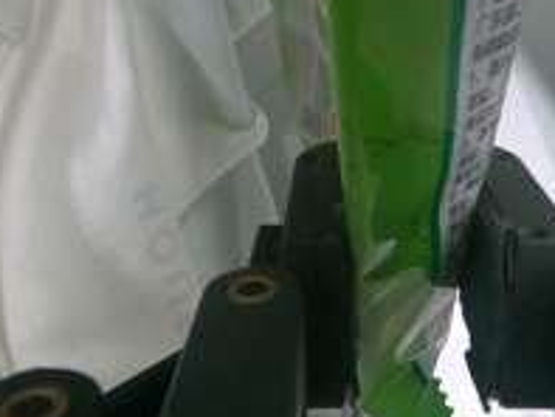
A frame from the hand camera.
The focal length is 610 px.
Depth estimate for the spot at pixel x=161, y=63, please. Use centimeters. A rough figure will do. About 18 centimeters.
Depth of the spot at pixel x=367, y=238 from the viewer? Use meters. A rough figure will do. It's roughly 0.08 meters from the lens.
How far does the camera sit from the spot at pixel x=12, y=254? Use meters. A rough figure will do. Close to 0.16 meters.
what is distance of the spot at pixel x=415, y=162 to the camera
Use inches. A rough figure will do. Estimated at 3 inches.
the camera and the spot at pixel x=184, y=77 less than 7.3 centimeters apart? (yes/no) No
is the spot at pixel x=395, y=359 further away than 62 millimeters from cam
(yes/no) Yes
